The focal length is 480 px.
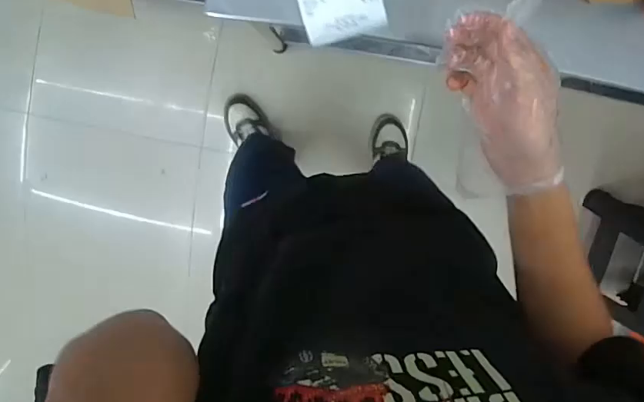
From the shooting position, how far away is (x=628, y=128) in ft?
4.48

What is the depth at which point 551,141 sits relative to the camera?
32.2 centimetres

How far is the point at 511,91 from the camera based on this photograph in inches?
12.52

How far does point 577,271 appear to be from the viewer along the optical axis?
0.36 metres

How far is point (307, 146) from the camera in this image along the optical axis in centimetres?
137.2

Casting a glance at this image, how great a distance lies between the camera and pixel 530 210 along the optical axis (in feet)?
1.17

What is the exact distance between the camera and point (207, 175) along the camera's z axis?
1.33m

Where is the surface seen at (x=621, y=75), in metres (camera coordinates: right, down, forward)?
(0.353, -0.140, 0.463)

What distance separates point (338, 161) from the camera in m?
1.41

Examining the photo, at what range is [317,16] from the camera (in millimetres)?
429
